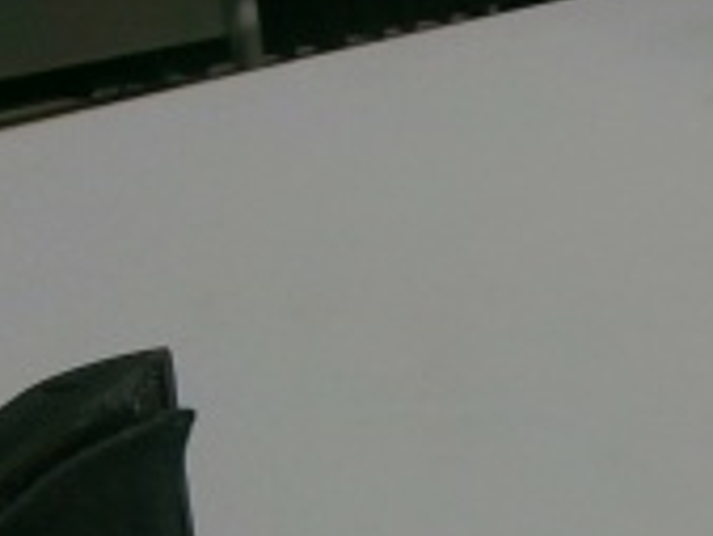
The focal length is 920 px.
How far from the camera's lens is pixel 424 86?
0.485 meters

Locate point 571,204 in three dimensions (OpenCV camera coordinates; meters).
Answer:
(0.085, -0.025, 0.357)

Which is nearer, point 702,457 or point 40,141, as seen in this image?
point 702,457

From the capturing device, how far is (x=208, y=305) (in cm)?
30.8

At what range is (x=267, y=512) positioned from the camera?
222mm

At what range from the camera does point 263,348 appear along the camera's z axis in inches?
11.19

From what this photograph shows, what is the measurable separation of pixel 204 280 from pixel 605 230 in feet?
0.472

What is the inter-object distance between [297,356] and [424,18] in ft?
7.187

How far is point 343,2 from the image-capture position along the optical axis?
233.4 centimetres

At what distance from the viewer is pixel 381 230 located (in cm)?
34.7

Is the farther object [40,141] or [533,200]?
[40,141]

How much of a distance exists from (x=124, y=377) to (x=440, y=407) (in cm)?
17.6

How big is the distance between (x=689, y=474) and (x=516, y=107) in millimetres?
267

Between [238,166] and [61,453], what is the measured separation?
1.107 ft

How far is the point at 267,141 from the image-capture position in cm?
42.9

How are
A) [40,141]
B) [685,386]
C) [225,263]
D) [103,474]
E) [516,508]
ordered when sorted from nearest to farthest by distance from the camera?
[103,474]
[516,508]
[685,386]
[225,263]
[40,141]

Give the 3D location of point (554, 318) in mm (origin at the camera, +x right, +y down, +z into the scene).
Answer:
(63, 16, 286)

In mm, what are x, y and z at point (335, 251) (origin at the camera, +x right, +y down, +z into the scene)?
(-6, -6, 334)

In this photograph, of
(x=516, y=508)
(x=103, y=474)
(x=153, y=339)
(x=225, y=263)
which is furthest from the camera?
(x=225, y=263)

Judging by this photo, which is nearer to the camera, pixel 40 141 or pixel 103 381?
pixel 103 381

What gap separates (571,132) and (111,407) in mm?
369

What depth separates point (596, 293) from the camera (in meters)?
0.298

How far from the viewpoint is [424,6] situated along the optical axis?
2.342 meters
